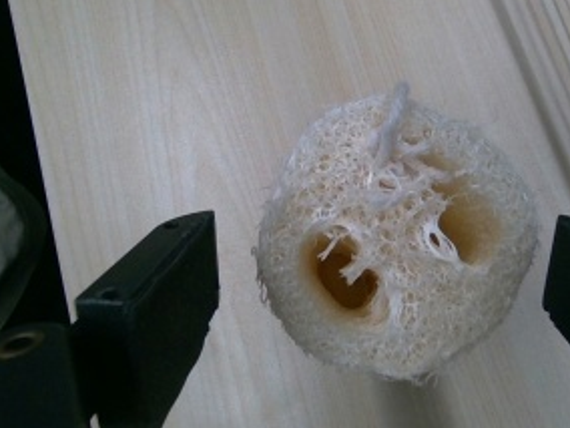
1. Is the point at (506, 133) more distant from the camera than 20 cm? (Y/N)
N
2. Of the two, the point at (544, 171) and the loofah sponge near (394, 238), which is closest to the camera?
The loofah sponge near (394, 238)
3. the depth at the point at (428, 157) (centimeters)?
9.0 cm
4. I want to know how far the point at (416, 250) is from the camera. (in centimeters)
9.3 cm
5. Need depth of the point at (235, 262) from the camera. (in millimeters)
182 mm
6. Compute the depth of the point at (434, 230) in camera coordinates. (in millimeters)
93 mm
